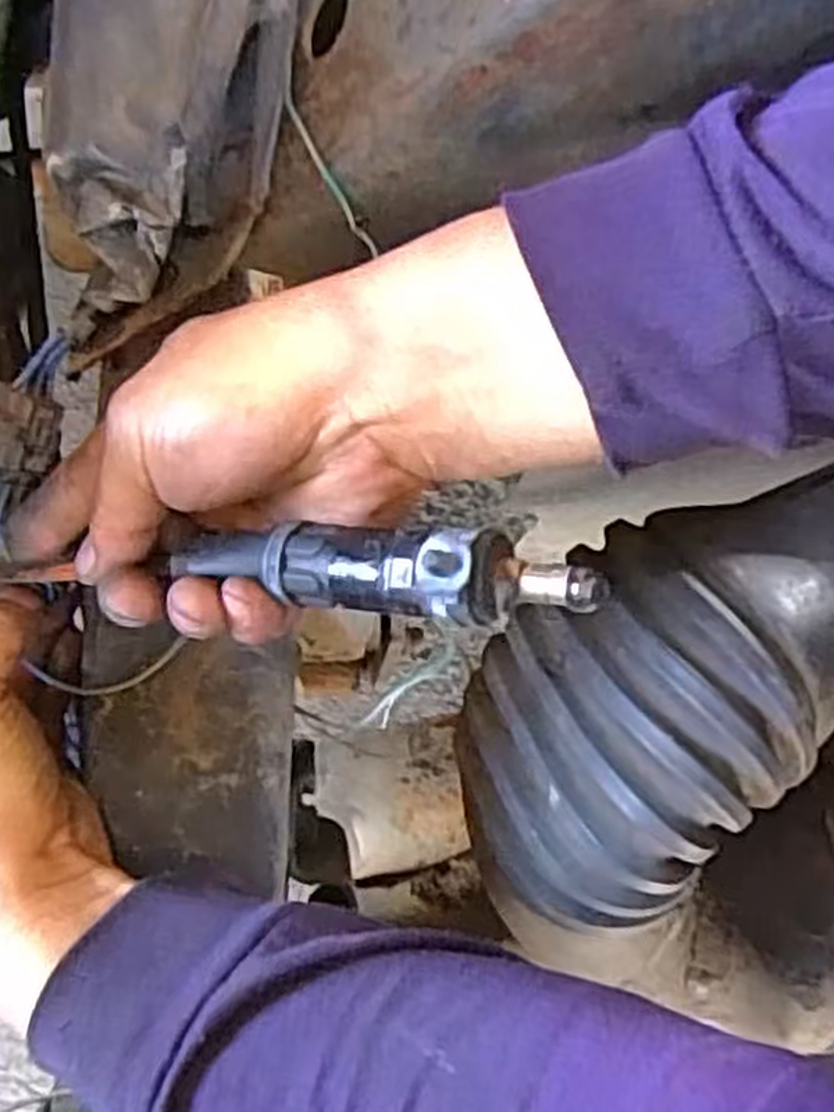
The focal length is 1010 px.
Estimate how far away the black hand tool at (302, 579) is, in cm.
28.9
